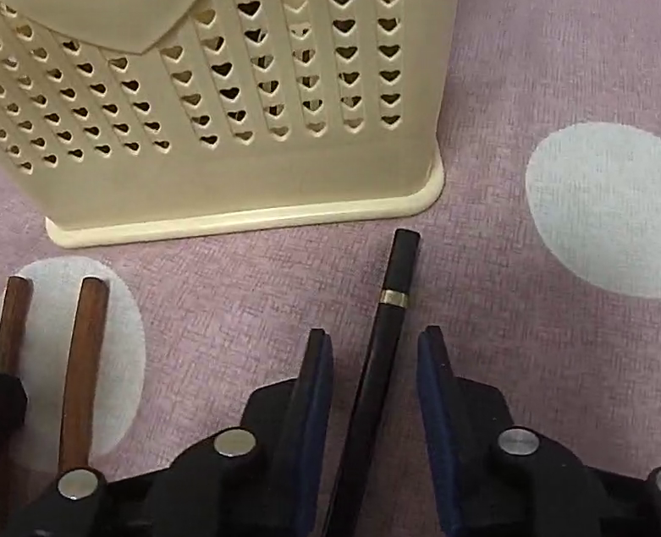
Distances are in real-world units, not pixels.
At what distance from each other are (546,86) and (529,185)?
1.90 inches

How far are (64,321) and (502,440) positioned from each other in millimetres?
128

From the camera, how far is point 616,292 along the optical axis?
0.426 ft

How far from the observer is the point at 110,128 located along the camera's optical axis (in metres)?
0.117

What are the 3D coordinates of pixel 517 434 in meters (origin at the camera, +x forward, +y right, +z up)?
(0.079, 0.030, -0.028)

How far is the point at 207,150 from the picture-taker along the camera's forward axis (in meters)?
0.125

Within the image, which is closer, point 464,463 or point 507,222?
point 464,463

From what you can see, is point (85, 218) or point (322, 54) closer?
point (322, 54)

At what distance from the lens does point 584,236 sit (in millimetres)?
140

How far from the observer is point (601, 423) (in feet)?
0.377

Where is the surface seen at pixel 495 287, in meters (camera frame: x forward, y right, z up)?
(0.136, 0.044, -0.006)

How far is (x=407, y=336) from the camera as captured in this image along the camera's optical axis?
132 mm

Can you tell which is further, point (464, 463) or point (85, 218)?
point (85, 218)

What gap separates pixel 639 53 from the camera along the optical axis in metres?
0.174

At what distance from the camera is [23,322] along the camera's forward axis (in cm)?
14.6

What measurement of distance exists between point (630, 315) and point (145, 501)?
12.5 centimetres

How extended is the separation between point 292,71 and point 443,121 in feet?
0.253
